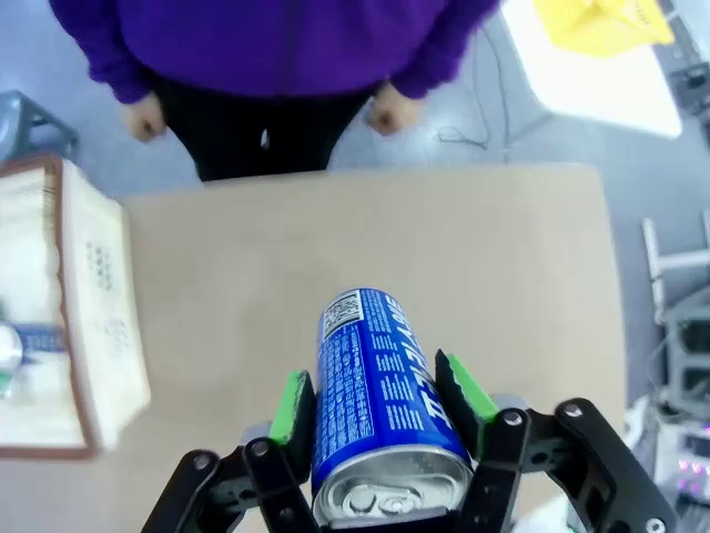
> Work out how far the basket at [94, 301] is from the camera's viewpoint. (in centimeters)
roughly 31.3 centimeters
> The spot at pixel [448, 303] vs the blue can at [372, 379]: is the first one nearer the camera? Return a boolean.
false
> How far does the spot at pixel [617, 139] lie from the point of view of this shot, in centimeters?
roughly 209.4 centimeters
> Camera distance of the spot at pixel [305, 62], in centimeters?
roughly 37.4 centimeters
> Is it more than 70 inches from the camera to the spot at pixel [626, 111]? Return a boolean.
false
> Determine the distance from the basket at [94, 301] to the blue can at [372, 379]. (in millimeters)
roughly 314 millimeters
